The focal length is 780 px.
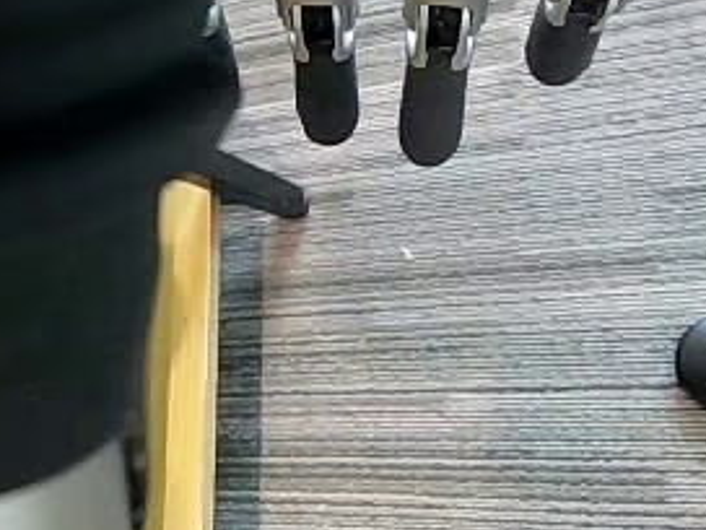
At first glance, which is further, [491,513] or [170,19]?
[491,513]

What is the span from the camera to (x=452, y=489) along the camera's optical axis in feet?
1.937

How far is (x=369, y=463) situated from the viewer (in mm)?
618

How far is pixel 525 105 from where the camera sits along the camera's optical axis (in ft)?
1.933

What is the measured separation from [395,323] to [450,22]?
0.485 meters

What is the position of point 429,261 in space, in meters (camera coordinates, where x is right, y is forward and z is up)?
(0.059, 0.611, 0.004)

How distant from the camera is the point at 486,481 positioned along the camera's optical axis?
0.581 metres

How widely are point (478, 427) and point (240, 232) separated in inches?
10.08

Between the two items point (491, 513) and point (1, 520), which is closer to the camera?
point (1, 520)

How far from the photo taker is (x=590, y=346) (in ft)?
1.831

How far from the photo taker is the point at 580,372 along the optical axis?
560 millimetres

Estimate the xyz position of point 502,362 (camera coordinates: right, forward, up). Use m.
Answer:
(0.109, 0.583, -0.069)

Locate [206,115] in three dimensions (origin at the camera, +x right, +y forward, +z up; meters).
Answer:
(-0.011, 0.061, 0.012)

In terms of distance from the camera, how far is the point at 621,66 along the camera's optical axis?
1.843 feet

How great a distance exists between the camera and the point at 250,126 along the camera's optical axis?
0.690 m

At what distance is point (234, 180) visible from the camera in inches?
22.31

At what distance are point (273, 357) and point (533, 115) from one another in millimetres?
284

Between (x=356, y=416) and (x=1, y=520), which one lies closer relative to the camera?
(x=1, y=520)

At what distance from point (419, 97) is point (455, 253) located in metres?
0.442

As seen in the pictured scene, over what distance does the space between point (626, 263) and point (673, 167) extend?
0.246 feet

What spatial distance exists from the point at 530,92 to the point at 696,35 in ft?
0.406
